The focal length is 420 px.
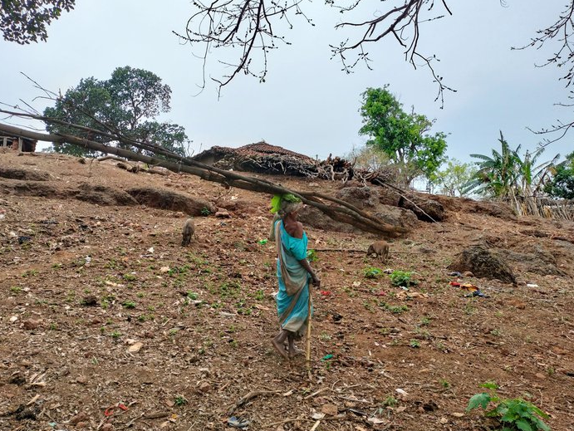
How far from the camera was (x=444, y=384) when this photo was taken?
3771mm

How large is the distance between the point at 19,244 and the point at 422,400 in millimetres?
5960

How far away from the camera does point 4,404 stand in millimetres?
3031

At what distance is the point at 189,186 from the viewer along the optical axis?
12.1 metres

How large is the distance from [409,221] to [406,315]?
700cm

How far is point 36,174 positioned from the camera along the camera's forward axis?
9.03m

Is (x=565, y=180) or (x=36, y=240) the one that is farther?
(x=565, y=180)

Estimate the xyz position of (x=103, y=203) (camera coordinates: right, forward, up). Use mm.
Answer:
(-3977, 8958, 253)

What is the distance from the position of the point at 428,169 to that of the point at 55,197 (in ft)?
87.4

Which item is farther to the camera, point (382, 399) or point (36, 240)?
point (36, 240)

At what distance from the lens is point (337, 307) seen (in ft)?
18.5

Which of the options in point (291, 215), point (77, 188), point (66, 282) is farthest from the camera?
point (77, 188)

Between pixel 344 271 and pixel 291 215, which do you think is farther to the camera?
pixel 344 271

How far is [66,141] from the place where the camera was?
2.22 metres

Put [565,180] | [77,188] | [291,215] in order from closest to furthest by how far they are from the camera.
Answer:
[291,215] < [77,188] < [565,180]

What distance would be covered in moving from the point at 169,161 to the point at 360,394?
8.46 ft

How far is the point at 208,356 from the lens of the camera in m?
4.07

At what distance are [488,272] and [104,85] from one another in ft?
92.1

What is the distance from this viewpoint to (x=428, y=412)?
3386mm

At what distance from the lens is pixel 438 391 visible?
12.1 ft

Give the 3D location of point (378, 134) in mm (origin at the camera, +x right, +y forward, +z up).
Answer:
(6539, 30084, 5838)

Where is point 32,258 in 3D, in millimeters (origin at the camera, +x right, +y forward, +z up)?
(-3635, 5891, -617)

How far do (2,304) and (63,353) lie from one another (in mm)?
1290
